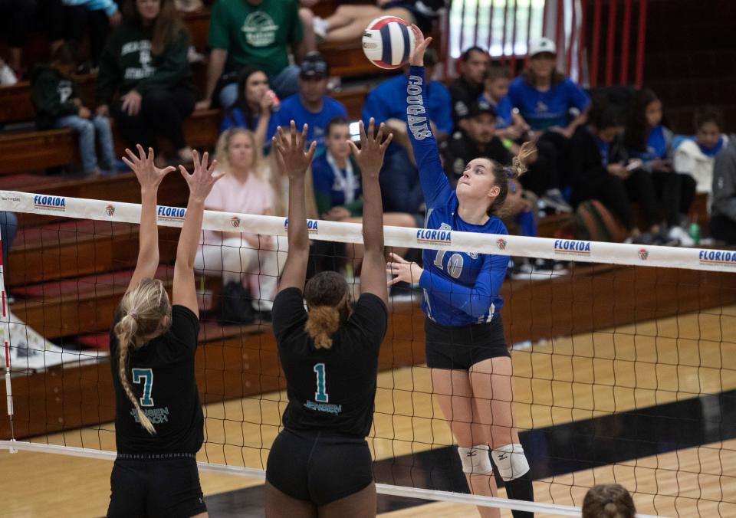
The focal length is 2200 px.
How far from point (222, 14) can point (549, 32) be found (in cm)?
712

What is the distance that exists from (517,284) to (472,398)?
8597mm

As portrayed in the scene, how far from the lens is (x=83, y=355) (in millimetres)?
16961

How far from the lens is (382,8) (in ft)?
76.2

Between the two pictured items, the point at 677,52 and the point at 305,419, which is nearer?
the point at 305,419

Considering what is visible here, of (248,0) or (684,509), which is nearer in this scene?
(684,509)

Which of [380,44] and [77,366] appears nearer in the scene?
[380,44]

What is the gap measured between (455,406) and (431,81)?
1053 cm

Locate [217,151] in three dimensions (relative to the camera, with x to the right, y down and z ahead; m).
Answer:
(-1.25, -0.89, 18.17)

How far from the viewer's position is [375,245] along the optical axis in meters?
9.01

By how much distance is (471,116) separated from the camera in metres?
19.8

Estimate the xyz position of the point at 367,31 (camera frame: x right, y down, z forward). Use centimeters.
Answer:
(0, -141, 1368)

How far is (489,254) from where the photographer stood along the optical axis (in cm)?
1140

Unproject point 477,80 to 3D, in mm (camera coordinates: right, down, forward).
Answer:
(1112, -1814, 22381)

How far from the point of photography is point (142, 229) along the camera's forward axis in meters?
10.2

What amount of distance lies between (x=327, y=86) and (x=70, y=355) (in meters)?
5.94

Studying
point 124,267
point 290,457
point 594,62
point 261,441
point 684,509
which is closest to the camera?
point 290,457

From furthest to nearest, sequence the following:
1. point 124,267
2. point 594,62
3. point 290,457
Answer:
point 594,62 → point 124,267 → point 290,457

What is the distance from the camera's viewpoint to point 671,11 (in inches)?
1132

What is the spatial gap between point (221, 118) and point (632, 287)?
4.29 m

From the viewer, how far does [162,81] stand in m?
19.7

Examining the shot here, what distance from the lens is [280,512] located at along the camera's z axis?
8.60m

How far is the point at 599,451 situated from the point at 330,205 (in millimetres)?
4642
